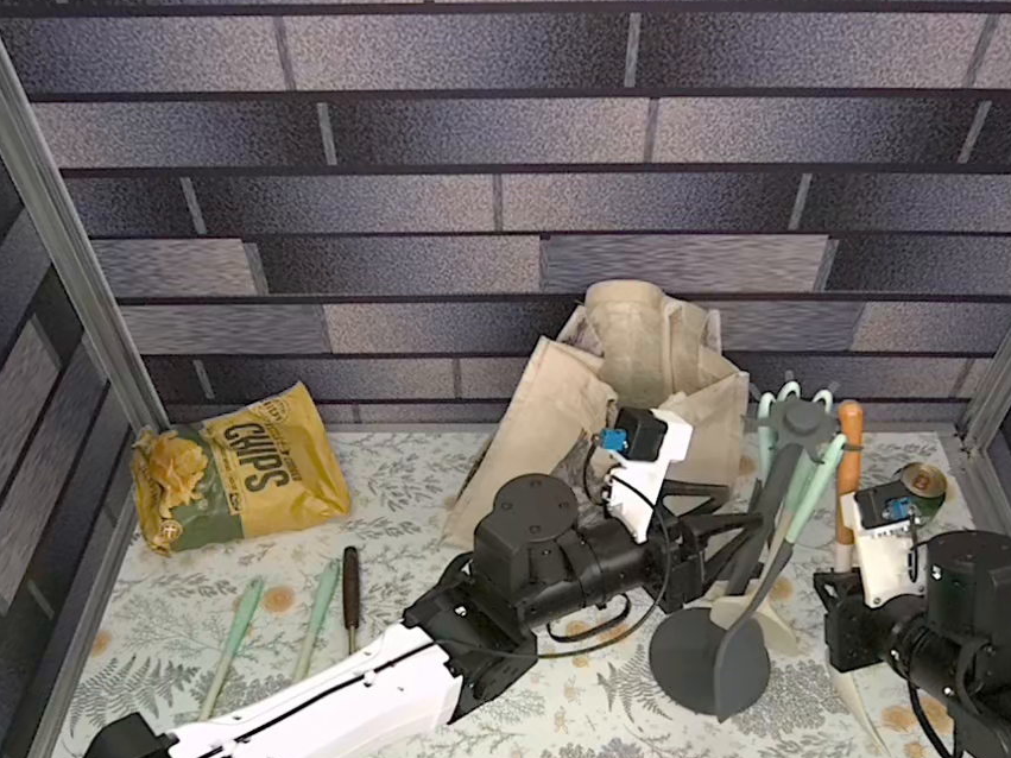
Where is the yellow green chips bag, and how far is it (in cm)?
(272, 462), 109.7 cm
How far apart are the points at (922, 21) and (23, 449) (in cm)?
104.8
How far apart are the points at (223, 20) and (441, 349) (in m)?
0.454
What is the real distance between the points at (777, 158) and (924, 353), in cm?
38.3
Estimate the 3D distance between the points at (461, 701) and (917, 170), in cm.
81.7
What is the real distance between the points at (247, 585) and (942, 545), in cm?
79.0
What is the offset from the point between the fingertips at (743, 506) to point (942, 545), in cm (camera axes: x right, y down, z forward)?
11.1, 2.7, -9.9
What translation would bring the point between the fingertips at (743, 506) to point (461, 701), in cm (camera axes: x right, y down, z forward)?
-21.7, 13.2, -10.3
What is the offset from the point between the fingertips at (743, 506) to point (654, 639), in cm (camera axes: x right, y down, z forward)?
-2.1, 15.6, 32.8
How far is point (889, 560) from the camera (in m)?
0.664
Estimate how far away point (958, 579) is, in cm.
56.4
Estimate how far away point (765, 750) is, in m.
0.930
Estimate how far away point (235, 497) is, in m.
1.059
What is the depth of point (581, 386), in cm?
92.1
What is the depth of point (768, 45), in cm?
88.3
